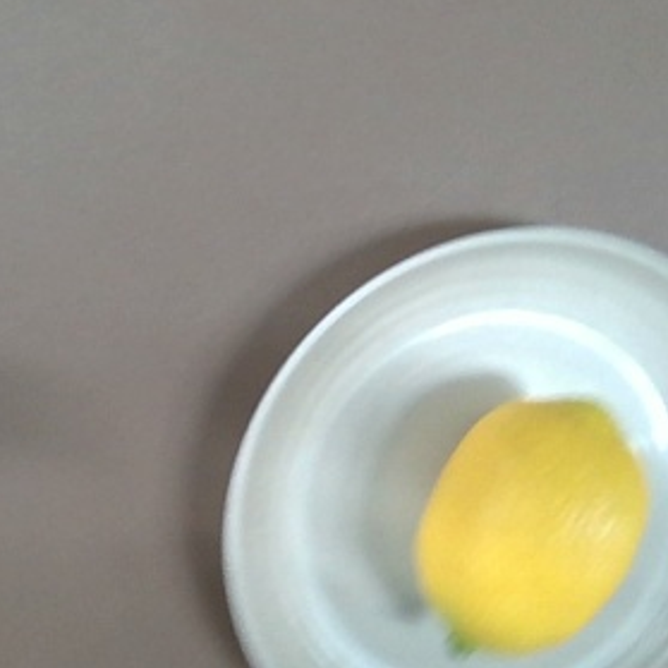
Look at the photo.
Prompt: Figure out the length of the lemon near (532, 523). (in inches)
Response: 3.3in

